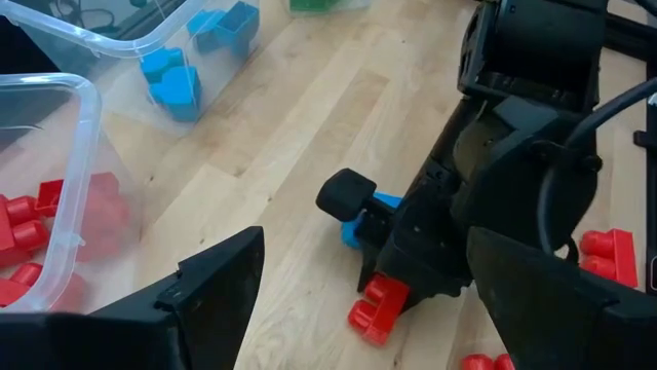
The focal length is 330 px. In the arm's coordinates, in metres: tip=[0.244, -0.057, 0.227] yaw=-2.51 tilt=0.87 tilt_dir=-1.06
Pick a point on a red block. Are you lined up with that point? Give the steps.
Red block: at (373, 317)
Going straight down, the gripper lands at: (308, 331)
Offset right in the picture ≈ 0.057 m
Offset up in the picture ≈ 0.009 m
Picture right, in the arm's axes = (cos(yaw), sin(yaw)) = (cos(-2.51), sin(-2.51)) = (-0.807, -0.590)
Picture up, in the arm's axes = (-sin(yaw), cos(yaw)) = (0.590, -0.807)
Move = offset right * picture right + offset up * picture up = 0.057 * (-0.807, -0.590) + 0.009 * (0.590, -0.807) = (-0.041, -0.041) m
Target = tip + move = (0.244, -0.057) + (-0.041, -0.041) = (0.203, -0.098) m
Distance to move = sqrt((-0.041)^2 + (-0.041)^2) = 0.058 m
Lined up (within 0.02 m)? 0.058 >= 0.02, so no
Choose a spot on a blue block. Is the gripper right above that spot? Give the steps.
Blue block: at (177, 91)
Going straight down, the gripper lands at: (308, 331)
Offset right in the picture ≈ -0.161 m
Offset up in the picture ≈ 0.245 m
Picture right, in the arm's axes = (cos(yaw), sin(yaw)) = (cos(-2.51), sin(-2.51)) = (-0.807, -0.590)
Picture up, in the arm's axes = (-sin(yaw), cos(yaw)) = (0.590, -0.807)
Move = offset right * picture right + offset up * picture up = -0.161 * (-0.807, -0.590) + 0.245 * (0.590, -0.807) = (0.274, -0.103) m
Target = tip + move = (0.244, -0.057) + (0.274, -0.103) = (0.518, -0.160) m
Distance to move = sqrt(0.274^2 + (-0.103)^2) = 0.293 m
Lined up (within 0.02 m)? 0.293 >= 0.02, so no
